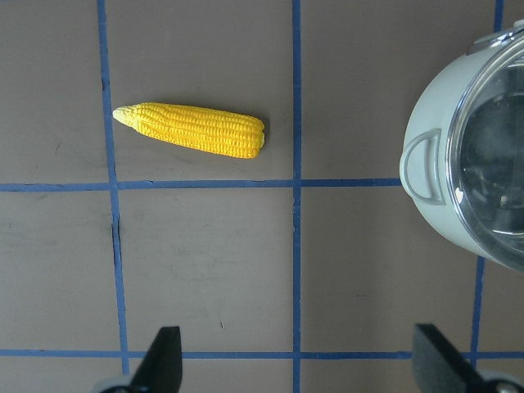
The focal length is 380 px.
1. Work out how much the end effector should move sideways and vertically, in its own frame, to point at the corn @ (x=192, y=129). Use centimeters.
left: 9.5 cm, up: 10.6 cm
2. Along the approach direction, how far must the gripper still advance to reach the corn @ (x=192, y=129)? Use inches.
11.3 in
